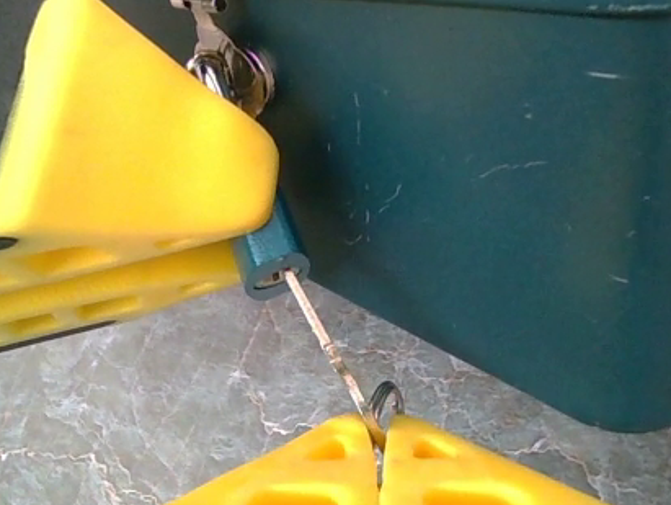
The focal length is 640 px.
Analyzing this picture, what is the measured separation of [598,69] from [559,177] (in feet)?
0.047

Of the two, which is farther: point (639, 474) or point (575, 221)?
point (639, 474)

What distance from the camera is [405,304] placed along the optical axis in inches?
4.30

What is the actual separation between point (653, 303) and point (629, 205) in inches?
0.55

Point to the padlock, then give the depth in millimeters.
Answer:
[275,262], 98 millimeters

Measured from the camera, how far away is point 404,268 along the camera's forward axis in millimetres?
105

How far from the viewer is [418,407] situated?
0.176m

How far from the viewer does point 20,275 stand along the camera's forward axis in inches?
3.47

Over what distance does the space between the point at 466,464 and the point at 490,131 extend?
0.133ft

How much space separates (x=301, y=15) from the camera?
0.305ft

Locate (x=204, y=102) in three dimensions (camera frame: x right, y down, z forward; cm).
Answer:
(-1.9, -2.2, 9.2)

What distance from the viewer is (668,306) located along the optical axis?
75 millimetres

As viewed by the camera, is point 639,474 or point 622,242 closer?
point 622,242

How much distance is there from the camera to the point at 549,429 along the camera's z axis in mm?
154

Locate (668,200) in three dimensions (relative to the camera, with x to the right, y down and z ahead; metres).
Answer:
(0.037, -0.006, 0.068)

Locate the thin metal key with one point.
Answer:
(325,340)

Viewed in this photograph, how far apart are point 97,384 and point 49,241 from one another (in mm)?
188

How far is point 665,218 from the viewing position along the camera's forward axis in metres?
0.069

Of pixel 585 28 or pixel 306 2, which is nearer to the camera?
pixel 585 28
